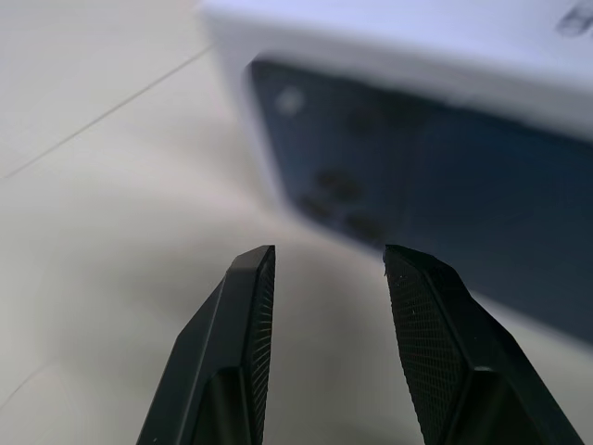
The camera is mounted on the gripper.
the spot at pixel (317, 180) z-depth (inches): 4.2
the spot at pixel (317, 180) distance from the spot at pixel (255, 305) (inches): 1.9
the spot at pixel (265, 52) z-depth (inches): 3.0
